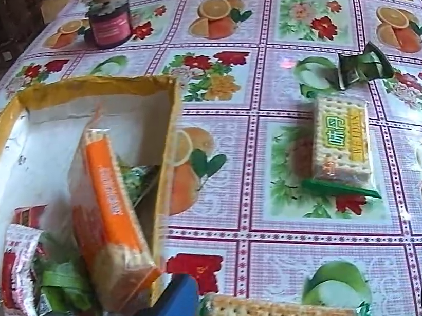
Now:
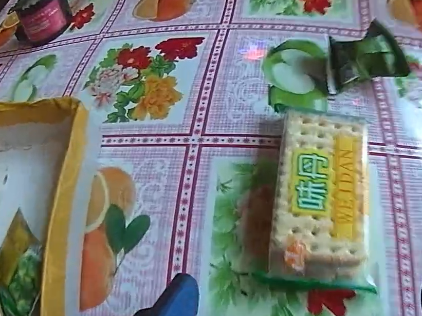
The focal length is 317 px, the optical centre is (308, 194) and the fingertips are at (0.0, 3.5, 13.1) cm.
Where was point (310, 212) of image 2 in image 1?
[336, 146]
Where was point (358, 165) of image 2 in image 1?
[363, 124]
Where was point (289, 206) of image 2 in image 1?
[323, 143]
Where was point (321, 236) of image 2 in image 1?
[344, 159]
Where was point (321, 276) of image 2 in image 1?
[346, 179]
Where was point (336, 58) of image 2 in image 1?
[344, 67]
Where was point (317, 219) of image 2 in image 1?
[341, 150]
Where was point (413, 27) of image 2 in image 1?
[396, 48]
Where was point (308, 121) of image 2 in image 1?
[330, 99]
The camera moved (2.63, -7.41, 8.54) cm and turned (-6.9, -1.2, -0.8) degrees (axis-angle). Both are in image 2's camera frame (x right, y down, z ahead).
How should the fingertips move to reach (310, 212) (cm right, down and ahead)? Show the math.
In image 1: (336, 146)
Lens distortion: small
With the camera's turn undone = (336, 146) rotated by (6.9, 1.2, 0.8) degrees = (344, 106)
Parallax in y = 106 − 212 = -106 px
Pixels from centre = 106 − 194 = -88 px
Depth = (focal length × move down − pixels from centre × move ahead) / parallax = (317 × (-7.41) − (-88) × 8.54) / (-106) = (-2348.97 − (-751.52)) / (-106) = -1597.45 / (-106) = 15.1 cm
Right of the camera = (x − centre x) × depth / focal length = (310 − 308) × 15.1 / 317 = 0.1 cm
Down from the camera = (y − centre y) × depth / focal length = (212 − 194) × 15.1 / 317 = 0.9 cm
Offset = (right, down, depth) − fingertips = (0.1, 0.9, 15.1) − (0.0, 3.5, 13.1) = (0.1, -2.6, 2.0) cm
Between the fingers? no
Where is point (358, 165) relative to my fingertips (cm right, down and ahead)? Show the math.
In image 1: (363, 124)
Lens distortion: small
With the camera's turn undone = (363, 124) rotated by (6.9, 1.2, 0.8) degrees = (373, 83)
Parallax in y = 83 − 165 = -82 px
Pixels from centre = 83 − 194 = -111 px
Depth = (focal length × move down − pixels from centre × move ahead) / parallax = (317 × (-7.41) − (-111) × 8.54) / (-82) = (-2348.97 − (-947.94)) / (-82) = -1401.03 / (-82) = 17.1 cm
Right of the camera = (x − centre x) × depth / focal length = (358 − 308) × 17.1 / 317 = 2.7 cm
Down from the camera = (y − centre y) × depth / focal length = (165 − 194) × 17.1 / 317 = -1.6 cm
Offset = (right, down, depth) − fingertips = (2.7, -1.6, 17.1) − (0.0, 3.5, 13.1) = (2.7, -5.1, 4.0) cm
Between the fingers? no
